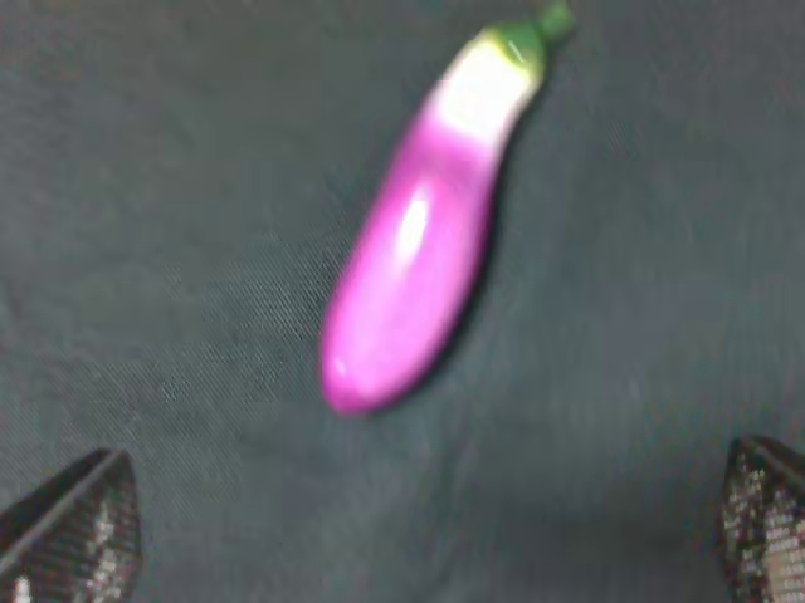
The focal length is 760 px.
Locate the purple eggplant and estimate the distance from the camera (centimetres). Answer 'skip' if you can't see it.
(423, 244), 32.2 cm
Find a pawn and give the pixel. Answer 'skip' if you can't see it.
skip
